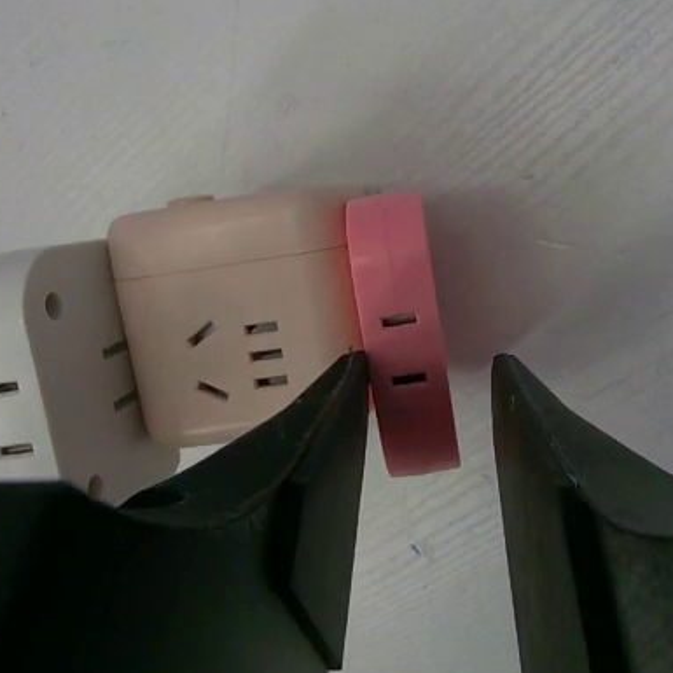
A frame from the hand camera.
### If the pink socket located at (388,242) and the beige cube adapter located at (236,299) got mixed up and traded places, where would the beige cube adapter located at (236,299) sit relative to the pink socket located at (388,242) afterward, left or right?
right

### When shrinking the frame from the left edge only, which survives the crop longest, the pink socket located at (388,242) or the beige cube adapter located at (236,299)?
the pink socket

